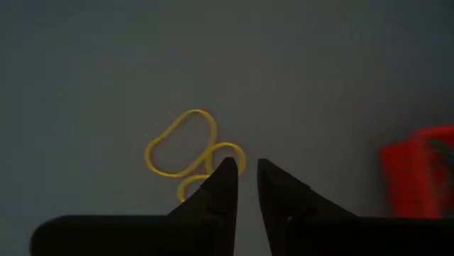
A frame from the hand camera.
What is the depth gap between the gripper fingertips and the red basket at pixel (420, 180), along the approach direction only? 0.9 in.
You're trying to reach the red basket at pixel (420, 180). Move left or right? Right.
